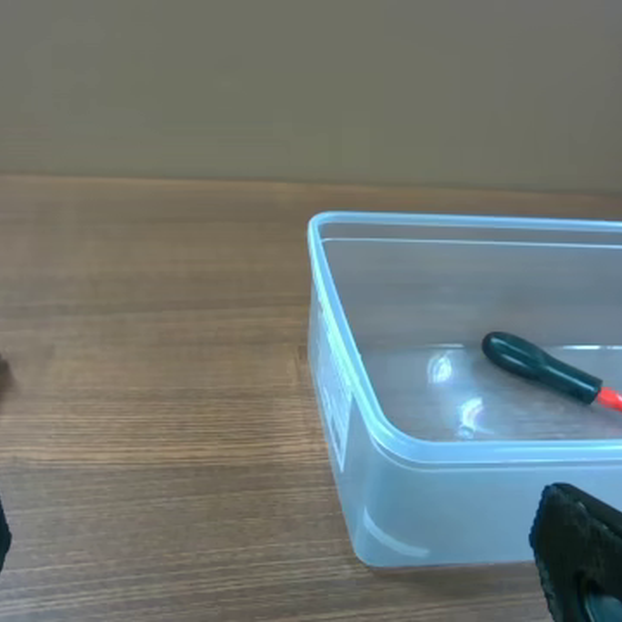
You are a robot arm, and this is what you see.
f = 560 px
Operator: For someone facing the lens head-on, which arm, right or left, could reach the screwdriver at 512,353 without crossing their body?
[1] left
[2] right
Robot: 1
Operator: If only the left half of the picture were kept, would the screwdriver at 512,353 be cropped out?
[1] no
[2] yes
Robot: 2
